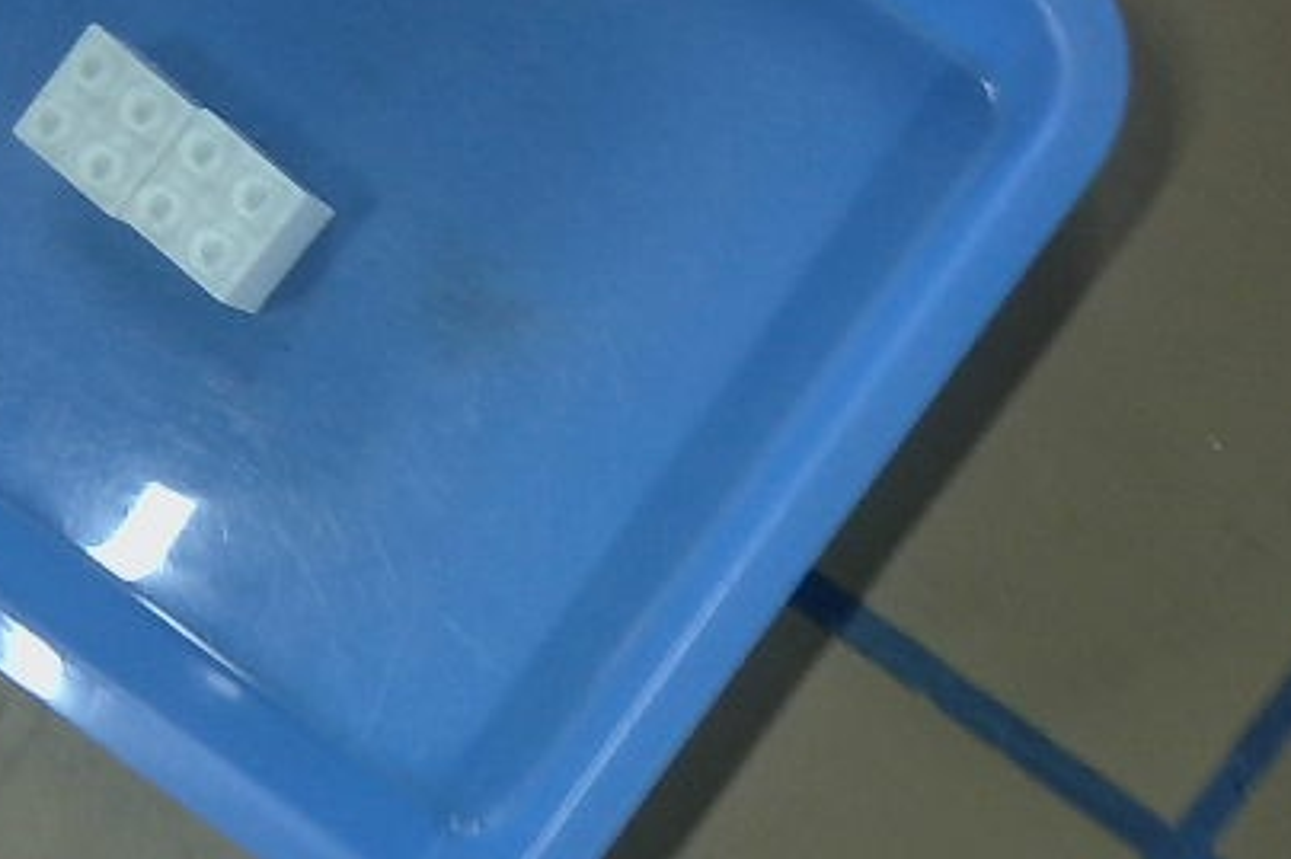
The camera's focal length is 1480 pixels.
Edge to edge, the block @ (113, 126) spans 3.1 centimetres.
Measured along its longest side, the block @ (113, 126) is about 6.8 centimetres.
